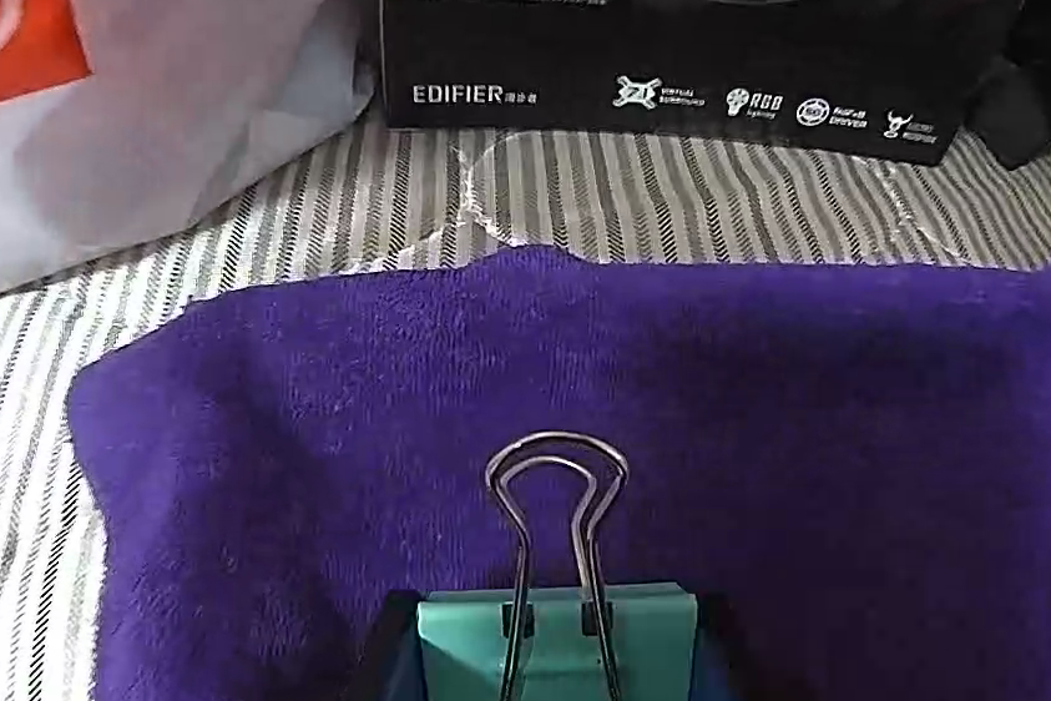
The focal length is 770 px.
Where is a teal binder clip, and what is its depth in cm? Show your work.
Pixel: (542, 669)
Opposite edges: (433, 594), (683, 590)
Size in the image = √((683 − 433)² + (594 − 590)²) = 250 px
True size ≈ 3.7 cm
Depth = focal length × true size / size in the image = 770 × 3.7 / 250 = 11.4 cm
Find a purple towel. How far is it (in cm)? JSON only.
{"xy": [938, 494], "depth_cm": 17.6}
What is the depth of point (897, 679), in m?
0.150
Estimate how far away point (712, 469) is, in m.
0.173
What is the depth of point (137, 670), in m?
0.107
